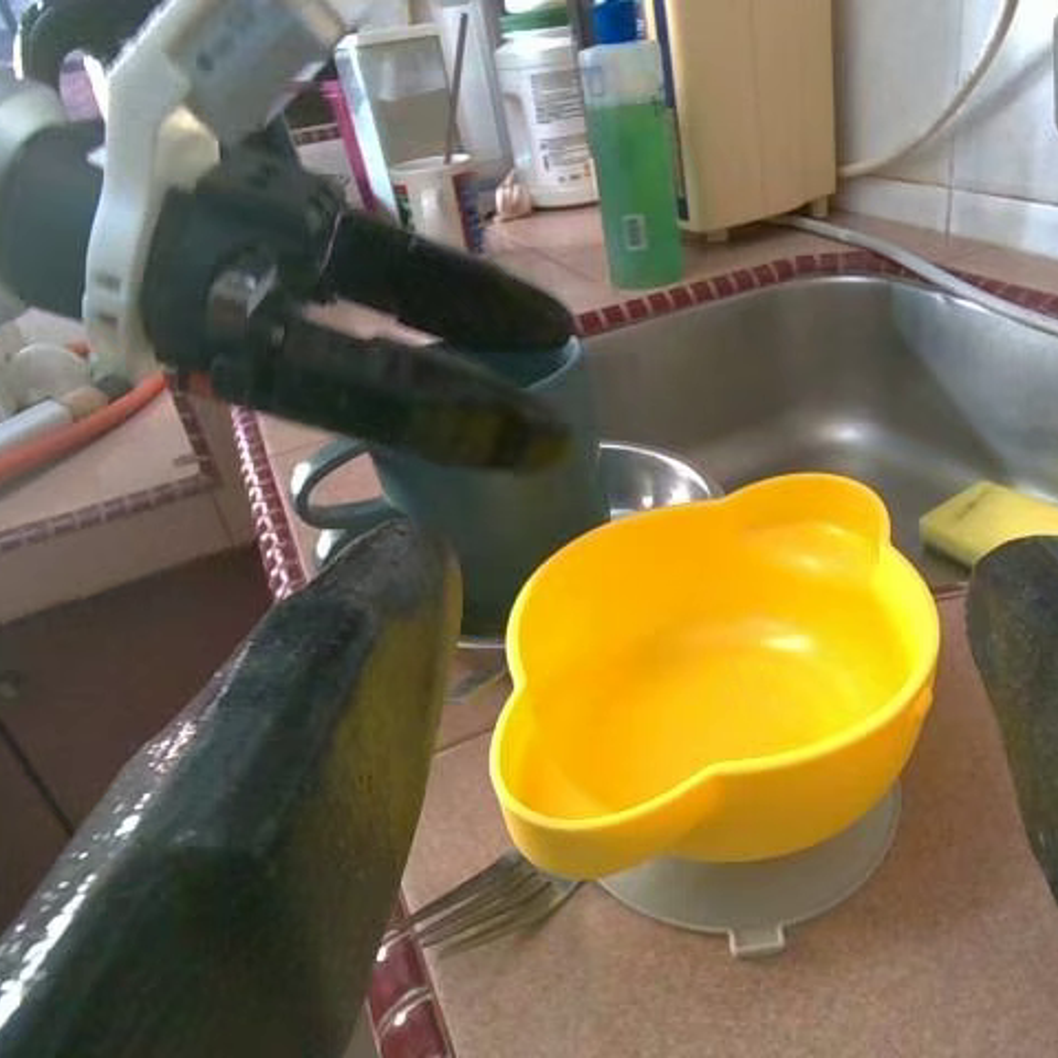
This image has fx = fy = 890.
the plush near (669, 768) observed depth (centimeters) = not in the image
